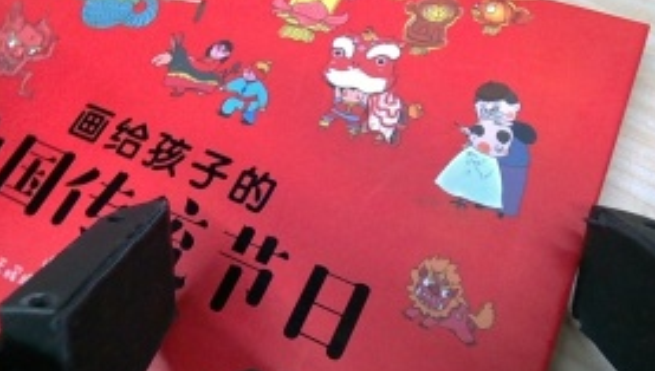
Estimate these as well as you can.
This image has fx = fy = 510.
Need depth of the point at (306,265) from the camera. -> The point at (306,265) sits about 0.091 m away.
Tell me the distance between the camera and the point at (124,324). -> 0.070 m or so.
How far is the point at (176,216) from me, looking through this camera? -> Approximately 0.097 m.
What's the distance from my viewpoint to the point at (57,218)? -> Around 0.100 m.
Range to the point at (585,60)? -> That's 0.105 m.
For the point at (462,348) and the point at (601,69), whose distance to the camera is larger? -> I think the point at (601,69).
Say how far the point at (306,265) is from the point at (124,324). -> Roughly 0.033 m in a straight line.
